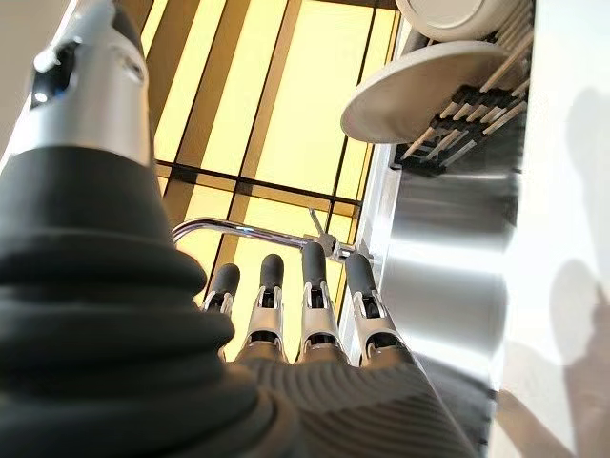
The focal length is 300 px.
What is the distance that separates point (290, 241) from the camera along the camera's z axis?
613mm

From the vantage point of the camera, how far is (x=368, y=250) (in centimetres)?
53.7
